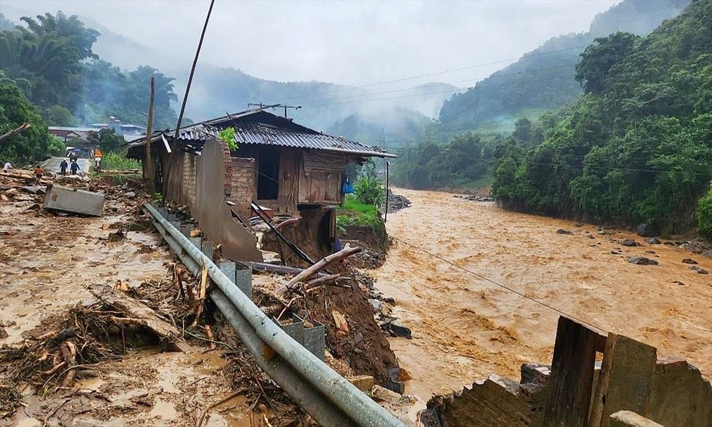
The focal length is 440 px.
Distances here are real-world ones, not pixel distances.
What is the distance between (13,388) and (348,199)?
82.1ft

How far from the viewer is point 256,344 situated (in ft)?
8.23

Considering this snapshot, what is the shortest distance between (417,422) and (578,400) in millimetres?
914

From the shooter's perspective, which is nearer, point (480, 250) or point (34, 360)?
point (34, 360)

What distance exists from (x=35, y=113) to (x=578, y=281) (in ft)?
118

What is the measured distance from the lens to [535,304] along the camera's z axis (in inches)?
571

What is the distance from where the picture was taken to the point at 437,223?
104ft

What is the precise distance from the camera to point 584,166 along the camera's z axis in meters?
30.0

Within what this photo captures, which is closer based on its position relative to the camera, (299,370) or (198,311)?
(299,370)

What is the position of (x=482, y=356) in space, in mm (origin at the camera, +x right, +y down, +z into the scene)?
(3009, 3404, 10391)

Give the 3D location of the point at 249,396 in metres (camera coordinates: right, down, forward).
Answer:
(-0.56, 0.97, 2.31)

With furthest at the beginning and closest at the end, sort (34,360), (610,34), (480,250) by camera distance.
(610,34), (480,250), (34,360)

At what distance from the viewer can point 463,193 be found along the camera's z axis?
5812 centimetres

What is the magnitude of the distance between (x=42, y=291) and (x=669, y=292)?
59.3 feet

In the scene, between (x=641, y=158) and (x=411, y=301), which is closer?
(x=411, y=301)

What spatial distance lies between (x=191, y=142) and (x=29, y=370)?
1039 cm

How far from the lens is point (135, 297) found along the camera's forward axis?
152 inches

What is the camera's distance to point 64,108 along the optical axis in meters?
54.5

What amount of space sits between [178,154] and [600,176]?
1066 inches

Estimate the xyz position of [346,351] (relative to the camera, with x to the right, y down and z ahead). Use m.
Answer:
(-0.11, 1.61, 5.11)

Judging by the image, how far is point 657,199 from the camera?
25156 millimetres

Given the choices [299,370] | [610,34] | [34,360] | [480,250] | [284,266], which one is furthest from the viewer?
[610,34]

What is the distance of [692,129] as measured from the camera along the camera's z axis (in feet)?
79.3
